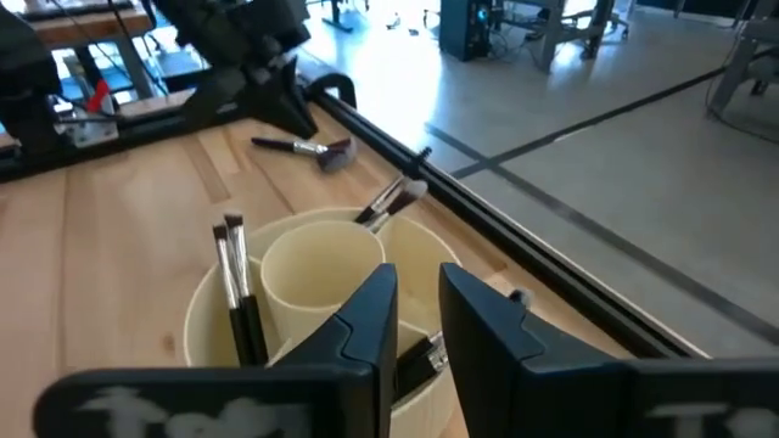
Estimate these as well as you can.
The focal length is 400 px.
Operator: Were the dark-handled brush at column 334, row 153 dragged directly toward the gripper, would it drift left or right in this view?
A) left
B) right
Robot: B
Operator: If the camera were focused on the thin brush at column 415, row 189, would switching to the dark-handled brush at column 334, row 153 mean focusing farther away?
A) no
B) yes
Robot: B
